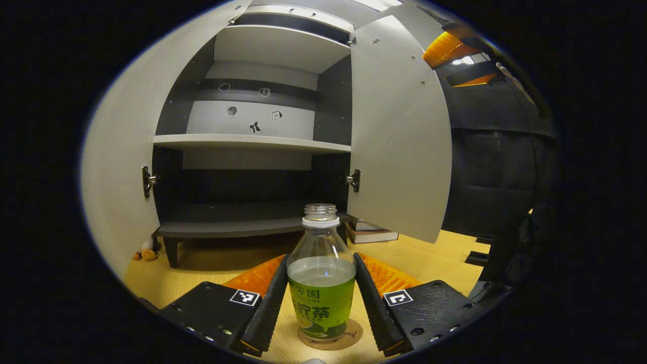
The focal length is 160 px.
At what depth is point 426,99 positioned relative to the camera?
0.723ft

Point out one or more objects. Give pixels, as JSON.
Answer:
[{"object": "round cork coaster", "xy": [333, 345]}, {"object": "clear bottle", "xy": [321, 282]}, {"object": "small toy", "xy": [146, 251]}]

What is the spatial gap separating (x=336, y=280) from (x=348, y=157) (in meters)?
0.371

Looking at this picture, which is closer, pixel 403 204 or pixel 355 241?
pixel 403 204

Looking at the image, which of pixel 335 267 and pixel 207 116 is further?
pixel 207 116

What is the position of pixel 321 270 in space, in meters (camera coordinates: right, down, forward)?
(-0.004, 0.069, 0.101)

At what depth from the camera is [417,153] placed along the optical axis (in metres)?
0.257

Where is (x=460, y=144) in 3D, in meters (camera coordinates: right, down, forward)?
(0.933, -0.318, 0.815)

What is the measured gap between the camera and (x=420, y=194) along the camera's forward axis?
0.255m

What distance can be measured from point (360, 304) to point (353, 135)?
1.431 ft

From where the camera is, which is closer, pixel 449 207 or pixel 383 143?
pixel 383 143

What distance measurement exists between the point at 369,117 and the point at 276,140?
0.729 ft

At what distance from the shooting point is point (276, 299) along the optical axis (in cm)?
8.0

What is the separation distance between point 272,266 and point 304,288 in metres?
0.038

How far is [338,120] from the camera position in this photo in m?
0.475

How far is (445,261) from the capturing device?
0.329m

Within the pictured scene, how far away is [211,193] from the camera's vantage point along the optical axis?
46.5 cm

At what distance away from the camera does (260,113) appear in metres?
0.513
